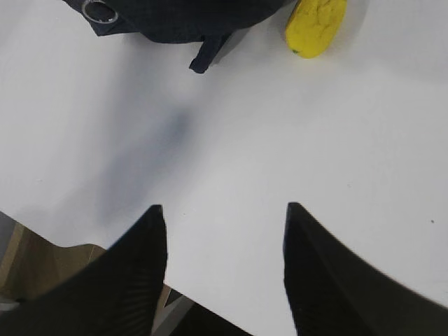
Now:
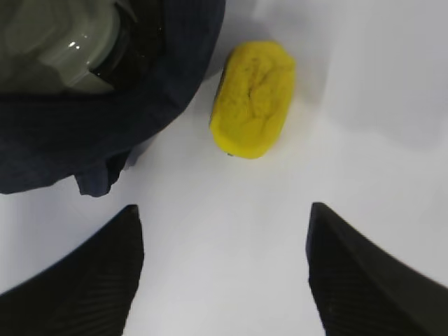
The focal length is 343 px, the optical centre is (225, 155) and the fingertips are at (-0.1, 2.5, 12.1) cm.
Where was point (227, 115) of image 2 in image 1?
[300, 21]
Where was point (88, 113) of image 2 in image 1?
out of view
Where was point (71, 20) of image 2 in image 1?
out of view
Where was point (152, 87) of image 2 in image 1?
out of view
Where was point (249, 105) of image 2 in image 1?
[316, 15]
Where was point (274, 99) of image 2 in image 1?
[332, 15]
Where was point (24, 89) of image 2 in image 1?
out of view
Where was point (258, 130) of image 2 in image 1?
[318, 35]
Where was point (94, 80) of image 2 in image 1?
out of view
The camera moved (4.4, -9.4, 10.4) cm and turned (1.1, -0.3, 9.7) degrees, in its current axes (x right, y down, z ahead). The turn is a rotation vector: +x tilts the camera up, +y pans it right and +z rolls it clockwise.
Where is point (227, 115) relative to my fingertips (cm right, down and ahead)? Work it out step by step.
Same point in image 1: (300, 21)
Lens distortion: small
Corrected for the turn = (300, 21) rotated by (-1.1, 0.3, -9.7) degrees = (278, 18)
Disparity in y = 18 - 115 = -97 px
Pixels from centre = 18 - 155 = -137 px
Depth = (focal length · move down - pixels from centre · move ahead) / disparity = (343 · (-9.4) - (-137) · 10.4) / (-97) = (-3224.2 - (-1424.8)) / (-97) = -1799.4 / (-97) = 18.6 cm
Right of the camera = (x - centre x) · depth / focal length = (227 - 225) · 18.6 / 343 = 0.1 cm
Down from the camera = (y - centre y) · depth / focal length = (115 - 155) · 18.6 / 343 = -2.2 cm
Offset = (right, down, depth) - fingertips = (0.1, -2.2, 18.6) - (-0.1, 2.5, 12.1) = (0.2, -4.7, 6.5) cm
Between the fingers? no
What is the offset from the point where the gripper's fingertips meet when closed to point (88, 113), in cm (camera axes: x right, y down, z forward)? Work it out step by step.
Same point in image 1: out of view, so can't triangulate
Estimated depth ≈ 17.4 cm
Right of the camera = (x - centre x) · depth / focal length = (88 - 225) · 17.4 / 343 = -6.9 cm
Down from the camera = (y - centre y) · depth / focal length = (113 - 155) · 17.4 / 343 = -2.1 cm
Offset = (right, down, depth) - fingertips = (-6.9, -2.1, 17.4) - (-0.1, 2.5, 12.1) = (-6.8, -4.6, 5.3) cm
Between the fingers? no
